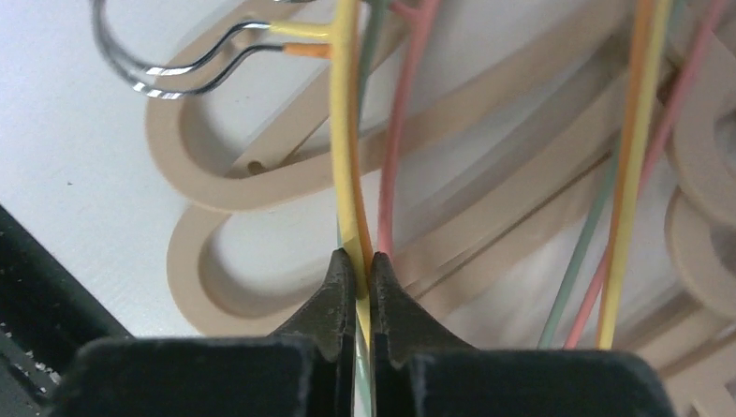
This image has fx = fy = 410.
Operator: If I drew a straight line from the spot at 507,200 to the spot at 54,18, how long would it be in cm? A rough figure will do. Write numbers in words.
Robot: twenty-three centimetres
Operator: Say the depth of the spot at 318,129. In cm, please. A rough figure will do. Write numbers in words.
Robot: nineteen centimetres
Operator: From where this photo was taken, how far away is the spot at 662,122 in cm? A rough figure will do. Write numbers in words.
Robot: eighteen centimetres
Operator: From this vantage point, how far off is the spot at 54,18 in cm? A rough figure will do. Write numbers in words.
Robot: nineteen centimetres
